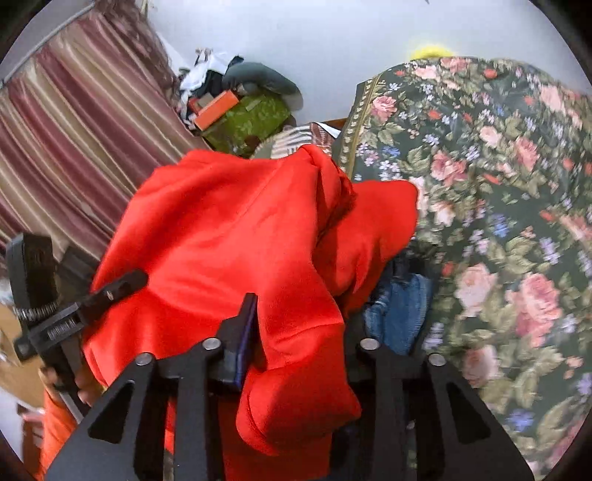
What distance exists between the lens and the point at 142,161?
125.1 centimetres

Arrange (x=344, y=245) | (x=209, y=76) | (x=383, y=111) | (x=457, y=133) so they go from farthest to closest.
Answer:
1. (x=209, y=76)
2. (x=383, y=111)
3. (x=457, y=133)
4. (x=344, y=245)

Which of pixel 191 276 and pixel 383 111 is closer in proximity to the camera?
pixel 191 276

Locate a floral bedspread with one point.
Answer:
(500, 185)

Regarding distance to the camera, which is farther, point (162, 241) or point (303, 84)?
point (303, 84)

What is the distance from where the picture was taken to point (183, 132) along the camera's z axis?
1.340 meters

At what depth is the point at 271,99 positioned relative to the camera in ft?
4.106

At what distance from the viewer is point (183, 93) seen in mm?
1053

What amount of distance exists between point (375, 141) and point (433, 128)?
0.090 m

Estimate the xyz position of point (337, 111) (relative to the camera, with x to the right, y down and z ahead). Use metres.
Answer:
(0.307, -0.842, 1.221)

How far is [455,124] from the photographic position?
0.219 m

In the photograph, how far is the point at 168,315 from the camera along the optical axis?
0.126 m

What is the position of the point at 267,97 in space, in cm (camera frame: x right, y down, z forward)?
(-13.1, -95.5, 122.8)

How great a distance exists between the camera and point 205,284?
0.427 ft

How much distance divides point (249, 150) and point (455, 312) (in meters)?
1.326

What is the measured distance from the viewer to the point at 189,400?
50mm

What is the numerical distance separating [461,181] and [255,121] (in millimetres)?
1282

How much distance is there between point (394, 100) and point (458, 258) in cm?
25.1
